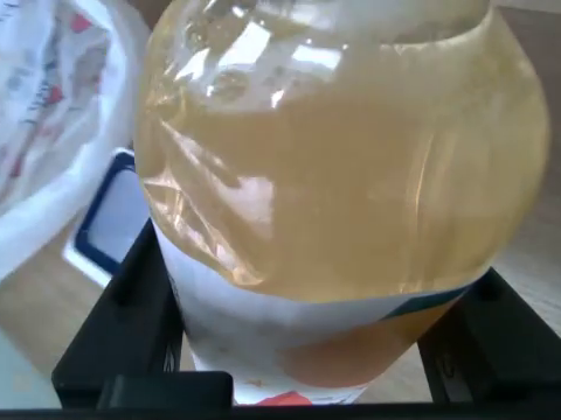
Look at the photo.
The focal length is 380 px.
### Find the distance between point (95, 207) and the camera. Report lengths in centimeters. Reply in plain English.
The camera sees point (95, 207) at a depth of 29.7 centimeters.

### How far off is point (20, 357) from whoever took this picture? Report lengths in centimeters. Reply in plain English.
The range from the camera to point (20, 357) is 33.5 centimeters.

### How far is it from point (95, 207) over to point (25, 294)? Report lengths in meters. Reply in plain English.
As the crow flies, point (95, 207) to point (25, 294) is 0.147 meters.

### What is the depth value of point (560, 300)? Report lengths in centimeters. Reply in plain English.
The z-distance from the camera to point (560, 300) is 25.2 centimeters.

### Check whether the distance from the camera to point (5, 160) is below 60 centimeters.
yes

